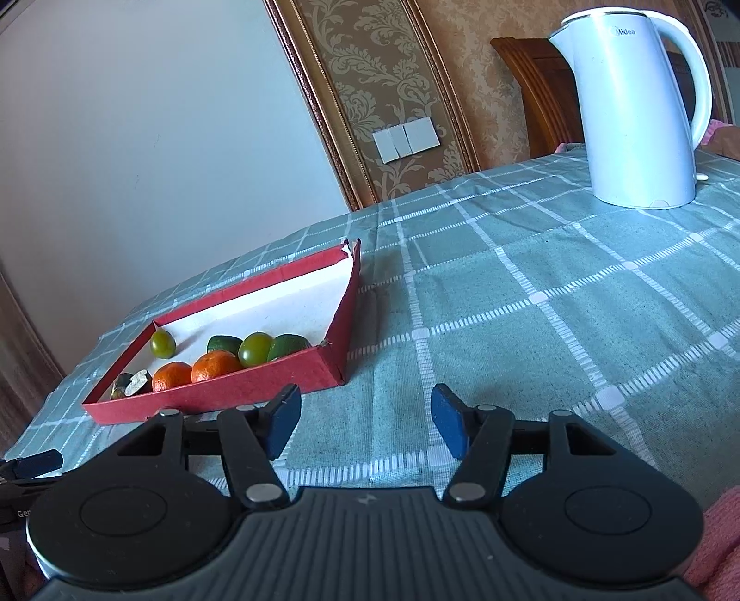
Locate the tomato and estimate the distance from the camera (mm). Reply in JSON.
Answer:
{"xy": [163, 344], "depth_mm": 371}

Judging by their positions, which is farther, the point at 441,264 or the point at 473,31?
the point at 473,31

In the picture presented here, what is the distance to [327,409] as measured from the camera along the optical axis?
21.2 cm

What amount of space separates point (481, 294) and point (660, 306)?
14.1cm

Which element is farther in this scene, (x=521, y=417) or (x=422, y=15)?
(x=422, y=15)

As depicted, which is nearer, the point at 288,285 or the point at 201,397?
the point at 201,397

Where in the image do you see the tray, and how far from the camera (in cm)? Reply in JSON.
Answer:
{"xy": [222, 393], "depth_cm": 23.5}

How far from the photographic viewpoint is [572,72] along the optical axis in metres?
0.820

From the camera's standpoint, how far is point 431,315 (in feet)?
0.861

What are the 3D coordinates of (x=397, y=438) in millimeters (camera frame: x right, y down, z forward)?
(16, 68, 172)

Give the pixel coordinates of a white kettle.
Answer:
(633, 106)

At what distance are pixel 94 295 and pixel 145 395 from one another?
0.971 meters

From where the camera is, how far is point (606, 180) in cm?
31.1

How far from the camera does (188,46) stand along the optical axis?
2.200 ft

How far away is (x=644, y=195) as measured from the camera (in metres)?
0.271

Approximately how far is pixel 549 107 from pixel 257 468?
1.150m

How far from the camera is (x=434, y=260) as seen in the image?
1.136ft

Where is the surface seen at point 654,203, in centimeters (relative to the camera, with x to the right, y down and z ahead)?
(31.5, -11.5, 26.6)

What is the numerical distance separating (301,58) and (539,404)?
0.922 metres

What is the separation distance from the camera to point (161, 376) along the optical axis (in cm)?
25.6

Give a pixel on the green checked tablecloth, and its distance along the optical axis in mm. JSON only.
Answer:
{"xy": [532, 296], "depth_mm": 234}
